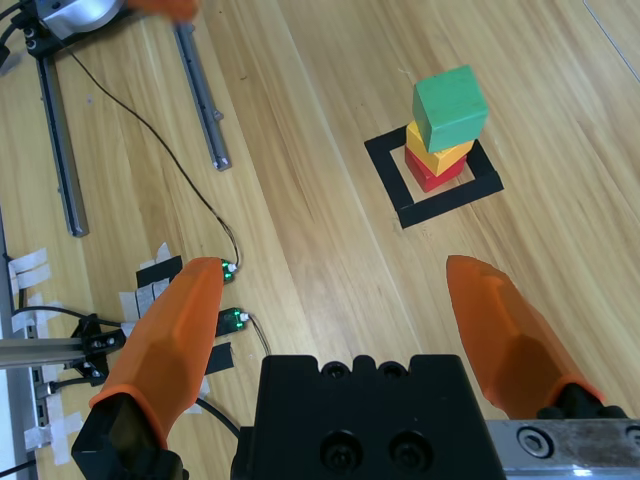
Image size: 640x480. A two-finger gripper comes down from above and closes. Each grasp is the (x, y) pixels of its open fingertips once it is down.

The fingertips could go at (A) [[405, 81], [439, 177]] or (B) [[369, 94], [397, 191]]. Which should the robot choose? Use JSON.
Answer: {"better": "A", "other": "misses"}

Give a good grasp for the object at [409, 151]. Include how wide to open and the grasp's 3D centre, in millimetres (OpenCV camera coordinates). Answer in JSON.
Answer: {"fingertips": [[403, 136], [490, 106]], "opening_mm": 69, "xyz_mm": [98, -98, 301]}

